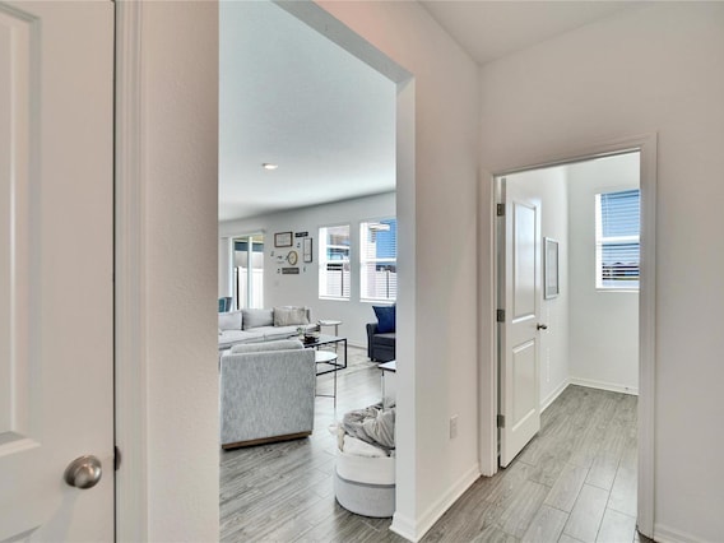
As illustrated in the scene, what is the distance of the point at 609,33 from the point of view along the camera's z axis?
1.90 meters

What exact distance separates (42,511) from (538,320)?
2.97 metres

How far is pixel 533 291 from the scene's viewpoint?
2768 millimetres

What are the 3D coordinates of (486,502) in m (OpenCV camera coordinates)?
(0.72, 1.33, 2.03)

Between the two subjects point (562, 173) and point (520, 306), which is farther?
point (562, 173)

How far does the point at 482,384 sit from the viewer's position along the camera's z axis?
7.61 ft

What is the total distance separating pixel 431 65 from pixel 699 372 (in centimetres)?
204

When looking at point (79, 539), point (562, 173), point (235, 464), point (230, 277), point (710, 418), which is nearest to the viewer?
point (79, 539)

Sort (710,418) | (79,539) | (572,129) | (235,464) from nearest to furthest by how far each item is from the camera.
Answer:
(79,539)
(710,418)
(572,129)
(235,464)

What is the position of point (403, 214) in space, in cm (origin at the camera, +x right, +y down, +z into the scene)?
(22, -29, 183)

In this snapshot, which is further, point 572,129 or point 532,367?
point 532,367

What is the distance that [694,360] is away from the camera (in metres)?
1.64

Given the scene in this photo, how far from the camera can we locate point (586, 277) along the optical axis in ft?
13.2

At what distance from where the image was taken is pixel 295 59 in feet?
7.40

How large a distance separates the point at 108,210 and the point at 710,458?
2.55 meters

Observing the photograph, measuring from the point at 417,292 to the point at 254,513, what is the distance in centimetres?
152

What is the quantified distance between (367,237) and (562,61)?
176 inches

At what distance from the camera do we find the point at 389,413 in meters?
2.12

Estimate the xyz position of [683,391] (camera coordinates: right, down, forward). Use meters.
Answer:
(1.57, 0.59, 1.67)

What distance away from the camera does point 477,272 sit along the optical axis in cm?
232

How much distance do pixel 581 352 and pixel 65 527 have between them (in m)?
4.57

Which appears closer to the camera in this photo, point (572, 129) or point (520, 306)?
point (572, 129)

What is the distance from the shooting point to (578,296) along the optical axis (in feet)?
13.4
